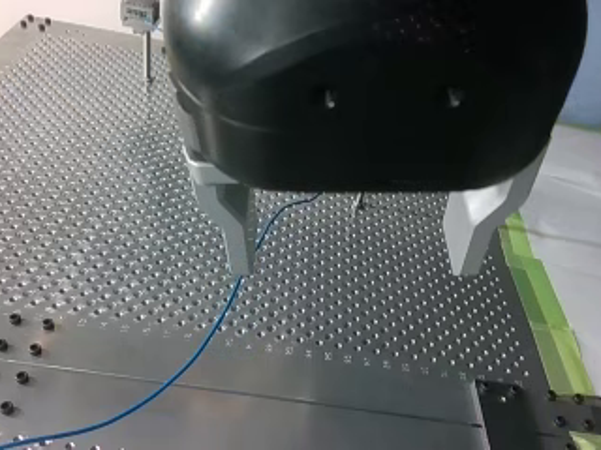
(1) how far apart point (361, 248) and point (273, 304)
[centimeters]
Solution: approx 15.5 centimeters
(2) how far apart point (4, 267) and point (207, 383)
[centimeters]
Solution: approx 24.5 centimeters
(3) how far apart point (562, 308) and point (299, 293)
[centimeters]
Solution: approx 32.4 centimeters
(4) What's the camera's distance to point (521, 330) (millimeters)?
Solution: Somewhere near 640 millimeters.
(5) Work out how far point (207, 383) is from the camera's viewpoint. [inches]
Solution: Around 20.4 inches.
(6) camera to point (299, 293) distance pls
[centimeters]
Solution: Roughly 62.5 centimeters from the viewpoint.
